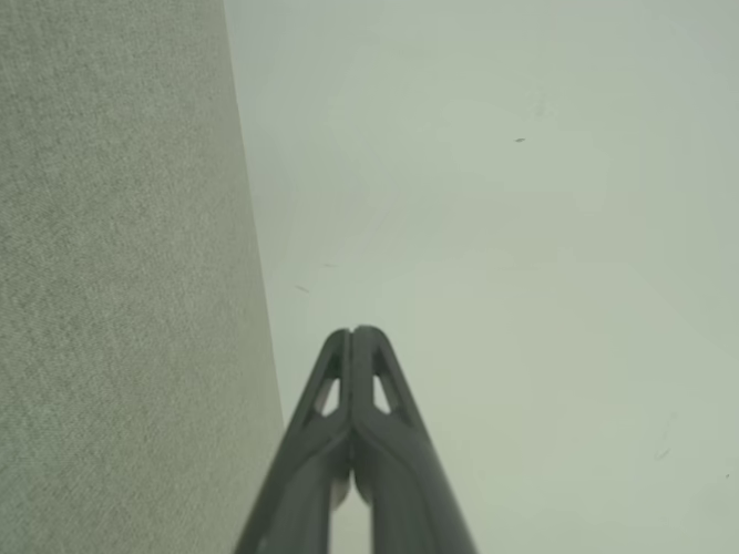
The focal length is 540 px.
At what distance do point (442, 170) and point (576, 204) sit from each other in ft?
0.423

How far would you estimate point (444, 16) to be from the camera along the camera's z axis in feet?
1.533

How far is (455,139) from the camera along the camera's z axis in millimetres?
496

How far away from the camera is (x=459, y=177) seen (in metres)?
0.506

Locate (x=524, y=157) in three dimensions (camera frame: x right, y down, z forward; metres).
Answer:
(0.140, -0.107, 0.498)

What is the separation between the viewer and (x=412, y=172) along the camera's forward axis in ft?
1.663

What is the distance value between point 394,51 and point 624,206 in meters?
0.252

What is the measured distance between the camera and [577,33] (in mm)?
463

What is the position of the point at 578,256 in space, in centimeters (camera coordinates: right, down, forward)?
(20.3, -2.0, 52.9)

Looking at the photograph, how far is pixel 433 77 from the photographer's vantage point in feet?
1.580

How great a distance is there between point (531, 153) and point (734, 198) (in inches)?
7.59

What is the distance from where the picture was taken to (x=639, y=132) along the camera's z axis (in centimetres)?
48.5

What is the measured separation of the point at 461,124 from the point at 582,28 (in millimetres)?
120

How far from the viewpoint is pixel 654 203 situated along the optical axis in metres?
0.507

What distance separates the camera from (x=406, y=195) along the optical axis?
514 millimetres

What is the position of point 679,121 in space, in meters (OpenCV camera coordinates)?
(0.269, -0.134, 0.480)
